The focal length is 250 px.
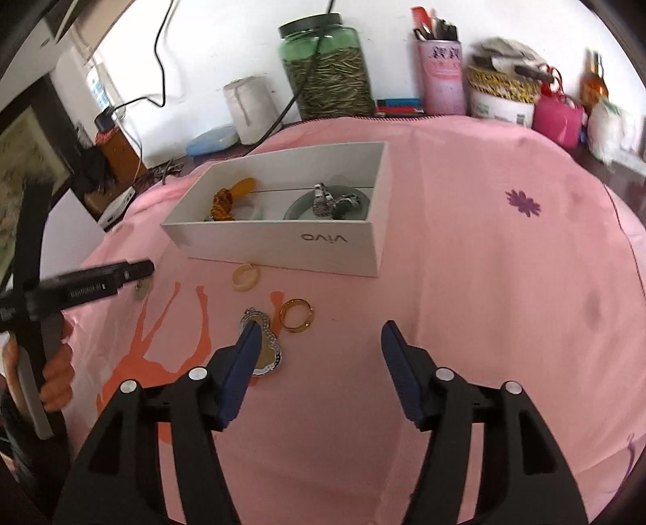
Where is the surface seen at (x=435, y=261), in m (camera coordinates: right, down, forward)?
(0.073, -0.002, 0.147)

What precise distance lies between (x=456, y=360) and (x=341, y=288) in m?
0.083

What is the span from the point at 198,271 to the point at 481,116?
0.380m

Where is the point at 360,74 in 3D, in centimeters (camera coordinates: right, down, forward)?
(5.0, -23.9, 24.4)

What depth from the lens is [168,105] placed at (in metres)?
0.390

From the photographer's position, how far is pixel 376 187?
0.443 feet

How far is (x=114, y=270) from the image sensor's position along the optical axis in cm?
15.2

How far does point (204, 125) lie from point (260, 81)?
188 mm

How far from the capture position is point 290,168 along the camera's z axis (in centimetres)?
21.7

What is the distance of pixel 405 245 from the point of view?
161 mm

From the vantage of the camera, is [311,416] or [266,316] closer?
[311,416]

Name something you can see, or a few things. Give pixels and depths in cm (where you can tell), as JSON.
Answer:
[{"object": "gold ring", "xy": [296, 315]}, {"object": "gourd-shaped pendant", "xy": [266, 351]}, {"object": "white box", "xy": [282, 242], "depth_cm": 15.3}]

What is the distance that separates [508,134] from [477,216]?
6.16 inches

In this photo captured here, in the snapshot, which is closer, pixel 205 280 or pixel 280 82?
pixel 205 280

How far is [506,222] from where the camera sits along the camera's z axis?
147mm

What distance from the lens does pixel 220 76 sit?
1.091ft

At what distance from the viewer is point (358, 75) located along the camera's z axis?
0.242 metres

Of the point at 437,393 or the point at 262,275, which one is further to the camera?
the point at 262,275
